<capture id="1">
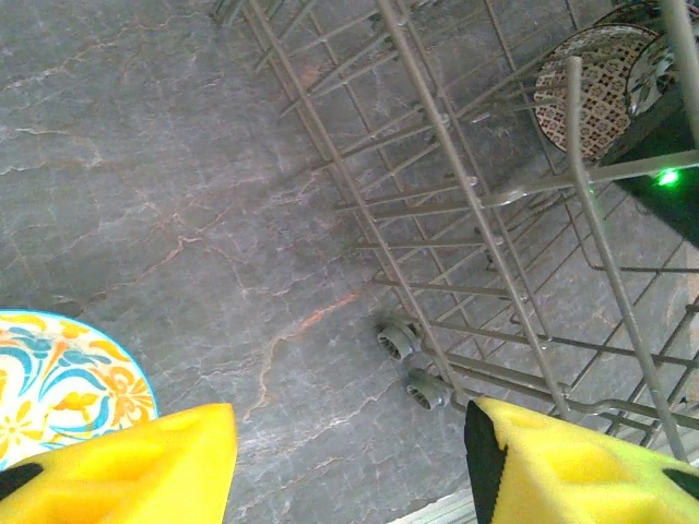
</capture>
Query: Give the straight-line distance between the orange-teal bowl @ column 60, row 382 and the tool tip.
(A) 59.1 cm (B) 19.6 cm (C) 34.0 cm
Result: B
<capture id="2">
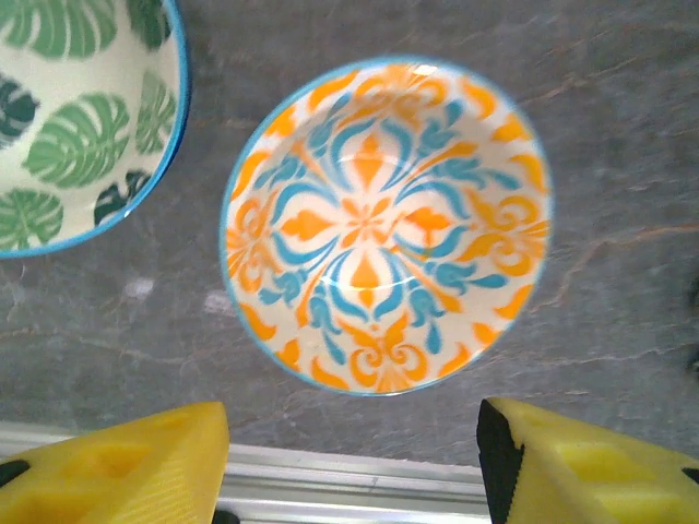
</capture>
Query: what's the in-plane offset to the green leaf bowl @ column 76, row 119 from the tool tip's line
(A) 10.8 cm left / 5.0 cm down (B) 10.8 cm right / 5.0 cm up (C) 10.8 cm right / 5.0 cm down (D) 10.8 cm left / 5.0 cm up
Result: D
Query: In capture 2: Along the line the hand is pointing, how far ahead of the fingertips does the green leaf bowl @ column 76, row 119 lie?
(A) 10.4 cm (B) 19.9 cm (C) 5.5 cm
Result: A
